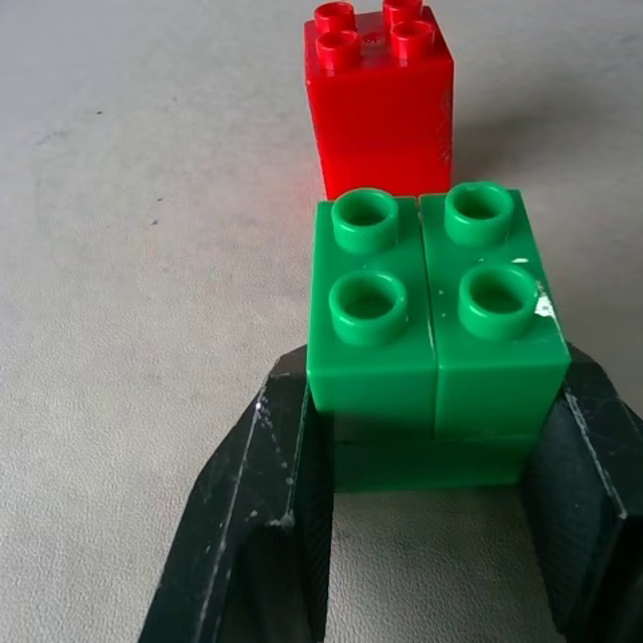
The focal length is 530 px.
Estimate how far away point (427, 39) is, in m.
0.11
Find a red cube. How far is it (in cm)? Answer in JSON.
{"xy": [382, 93], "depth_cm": 11.3}
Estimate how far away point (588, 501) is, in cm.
6.2
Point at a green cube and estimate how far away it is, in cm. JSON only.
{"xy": [430, 314], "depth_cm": 7.2}
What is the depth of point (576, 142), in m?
0.15
